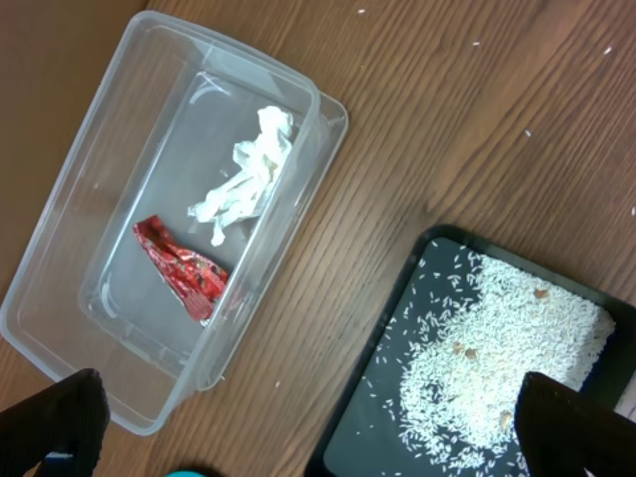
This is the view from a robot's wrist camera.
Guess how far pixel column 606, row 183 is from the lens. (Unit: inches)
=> 14.7 in
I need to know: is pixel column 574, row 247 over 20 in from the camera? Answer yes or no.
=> no
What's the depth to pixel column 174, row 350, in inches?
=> 17.8 in
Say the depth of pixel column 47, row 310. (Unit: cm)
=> 41.1 cm
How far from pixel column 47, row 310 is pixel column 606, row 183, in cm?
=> 52.8 cm
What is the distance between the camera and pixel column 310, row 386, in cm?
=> 42.4 cm
